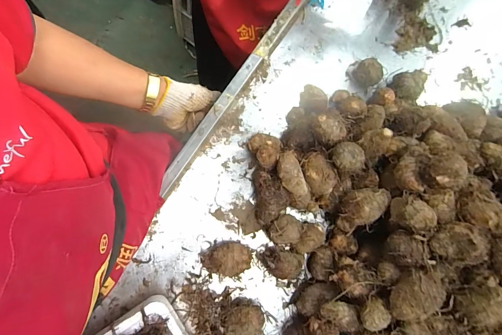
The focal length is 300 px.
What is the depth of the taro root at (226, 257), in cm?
44.7
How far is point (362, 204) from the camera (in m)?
0.408
